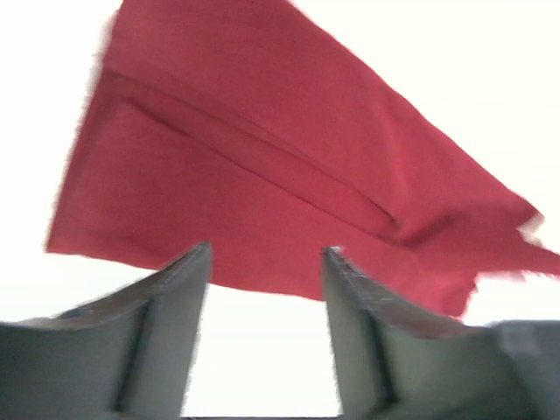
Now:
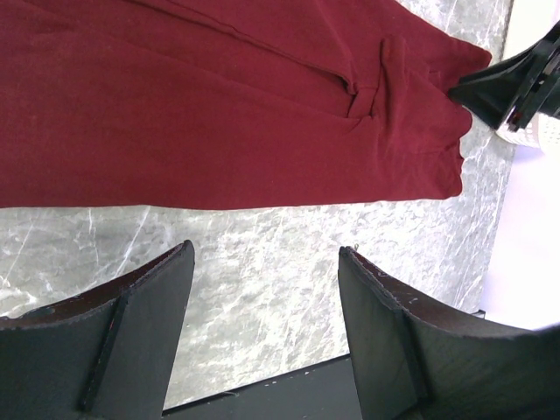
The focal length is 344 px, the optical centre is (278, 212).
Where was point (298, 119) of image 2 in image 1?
[337, 234]
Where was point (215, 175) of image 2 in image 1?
[250, 263]
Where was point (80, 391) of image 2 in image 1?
on the gripper
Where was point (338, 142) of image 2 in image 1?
[363, 257]
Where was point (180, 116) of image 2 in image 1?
[241, 216]
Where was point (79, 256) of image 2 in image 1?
hidden
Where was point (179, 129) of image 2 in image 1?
[236, 225]
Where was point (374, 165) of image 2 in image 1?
[387, 282]
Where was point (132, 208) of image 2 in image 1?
hidden
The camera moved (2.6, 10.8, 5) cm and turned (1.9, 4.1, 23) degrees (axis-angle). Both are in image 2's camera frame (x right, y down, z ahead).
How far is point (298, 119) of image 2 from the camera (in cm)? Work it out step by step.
In image 1: (337, 234)
Lens distortion: small
Corrected for the turn = (337, 234) rotated by (-1.9, -4.1, -23) degrees = (319, 225)
Shift in y = 225 - 119 = 106 px
Pixels from centre = 225 - 212 = 13 px
Depth = (focal length × move down - pixels from centre × move ahead) / shift = (344 × 10.8 - 13 × 5) / 106 = (3715.2 - 65) / 106 = 3650.2 / 106 = 34.4 cm
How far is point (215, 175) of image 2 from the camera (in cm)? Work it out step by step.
In image 1: (250, 263)
Lens distortion: small
Corrected for the turn = (250, 263) rotated by (-1.9, -4.1, -23) degrees = (250, 287)
Shift in y = 287 - 175 = 112 px
Pixels from centre = 287 - 212 = 75 px
Depth = (focal length × move down - pixels from centre × move ahead) / shift = (344 × 10.8 - 75 × 5) / 112 = (3715.2 - 375) / 112 = 3340.2 / 112 = 29.8 cm
